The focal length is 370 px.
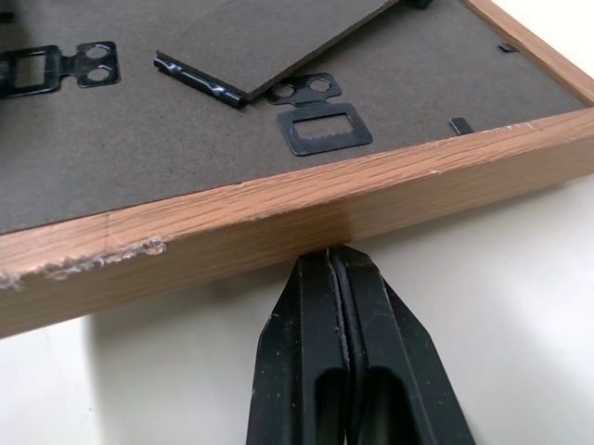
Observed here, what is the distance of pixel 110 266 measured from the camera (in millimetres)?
67

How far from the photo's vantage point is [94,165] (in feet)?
0.279

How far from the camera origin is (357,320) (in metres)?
0.065

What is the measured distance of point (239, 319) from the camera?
3.93 inches

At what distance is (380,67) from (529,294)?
8.6 centimetres

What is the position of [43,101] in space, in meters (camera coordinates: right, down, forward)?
(-0.068, -0.033, 0.099)

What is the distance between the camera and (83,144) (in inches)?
3.52

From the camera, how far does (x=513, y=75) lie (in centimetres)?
12.5

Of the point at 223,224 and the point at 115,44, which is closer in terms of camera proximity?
the point at 223,224

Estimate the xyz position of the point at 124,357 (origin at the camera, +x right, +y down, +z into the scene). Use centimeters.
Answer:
(-4.4, 3.6, 9.6)

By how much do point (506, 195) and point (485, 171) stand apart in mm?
19

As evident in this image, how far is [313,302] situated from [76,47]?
0.113 metres

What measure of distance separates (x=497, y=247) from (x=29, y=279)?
127mm

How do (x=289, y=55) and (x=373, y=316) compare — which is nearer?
(x=373, y=316)

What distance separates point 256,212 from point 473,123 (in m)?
0.076

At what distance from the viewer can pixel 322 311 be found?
2.63 inches

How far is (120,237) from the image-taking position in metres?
0.067

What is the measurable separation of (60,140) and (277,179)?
2.23 inches

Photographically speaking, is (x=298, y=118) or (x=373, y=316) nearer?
(x=373, y=316)

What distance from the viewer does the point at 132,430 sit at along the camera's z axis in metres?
0.087

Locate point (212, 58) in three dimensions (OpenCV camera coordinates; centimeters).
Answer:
(-2.4, -4.9, 10.9)
